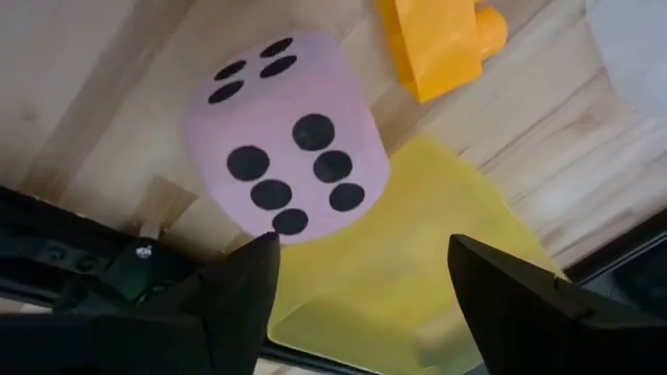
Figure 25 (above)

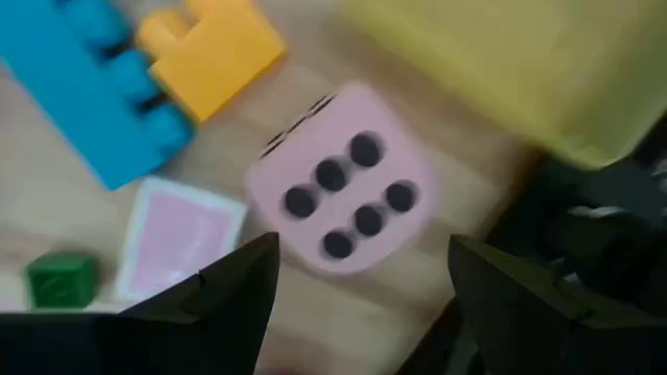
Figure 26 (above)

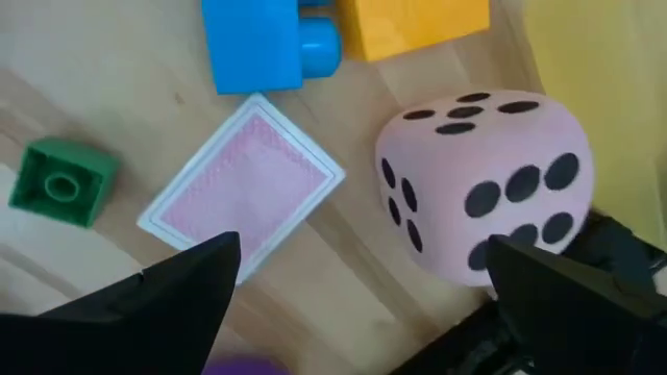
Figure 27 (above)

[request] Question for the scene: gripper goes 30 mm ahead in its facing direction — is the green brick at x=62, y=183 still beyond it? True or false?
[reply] true
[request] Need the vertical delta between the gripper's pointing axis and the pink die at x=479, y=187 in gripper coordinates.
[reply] 8 mm up
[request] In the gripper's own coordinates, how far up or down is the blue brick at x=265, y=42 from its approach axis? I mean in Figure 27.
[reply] 64 mm up
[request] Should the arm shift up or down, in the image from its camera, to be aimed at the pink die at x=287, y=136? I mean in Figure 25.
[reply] up
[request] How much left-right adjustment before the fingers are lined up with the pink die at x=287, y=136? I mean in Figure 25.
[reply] 29 mm left
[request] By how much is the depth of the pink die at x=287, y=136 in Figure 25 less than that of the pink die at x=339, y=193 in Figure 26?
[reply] 26 mm
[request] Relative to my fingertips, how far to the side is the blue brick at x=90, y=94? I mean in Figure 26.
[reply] 139 mm left
